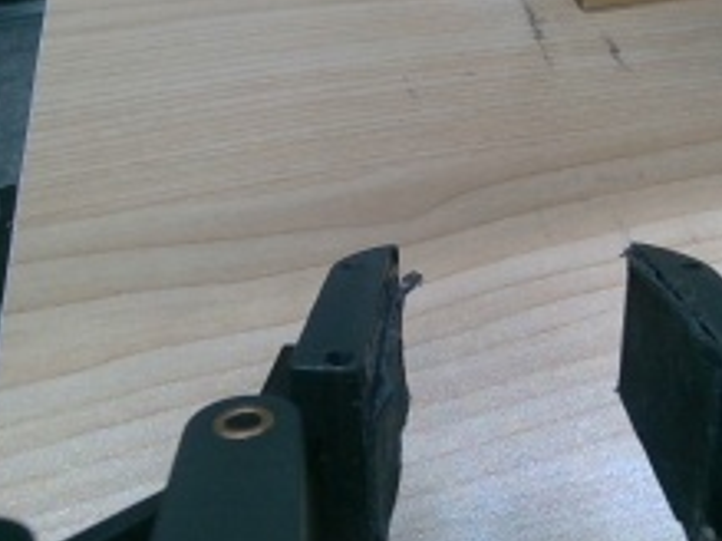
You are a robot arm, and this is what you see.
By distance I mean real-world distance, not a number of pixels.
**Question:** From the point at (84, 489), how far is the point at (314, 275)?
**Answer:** ~0.067 m

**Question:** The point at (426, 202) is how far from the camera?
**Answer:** ~0.185 m

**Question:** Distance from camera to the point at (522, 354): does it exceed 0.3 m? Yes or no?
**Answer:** no

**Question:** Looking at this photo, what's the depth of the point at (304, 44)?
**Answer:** ~0.225 m

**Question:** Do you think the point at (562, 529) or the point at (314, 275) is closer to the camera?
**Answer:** the point at (562, 529)

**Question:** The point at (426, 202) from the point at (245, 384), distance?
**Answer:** ~0.065 m

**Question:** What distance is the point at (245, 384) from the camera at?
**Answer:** ~0.161 m

